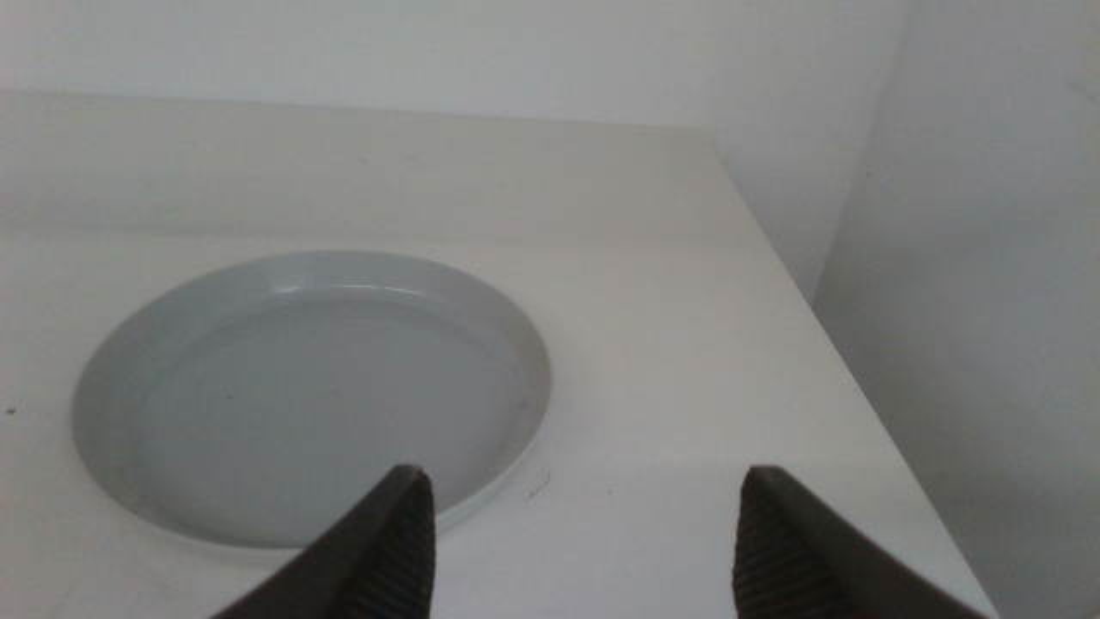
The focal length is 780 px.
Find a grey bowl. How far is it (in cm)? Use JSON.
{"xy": [311, 387], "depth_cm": 33.9}
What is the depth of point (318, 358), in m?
0.35
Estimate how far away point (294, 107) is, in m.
0.60
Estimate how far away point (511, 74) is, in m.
0.61
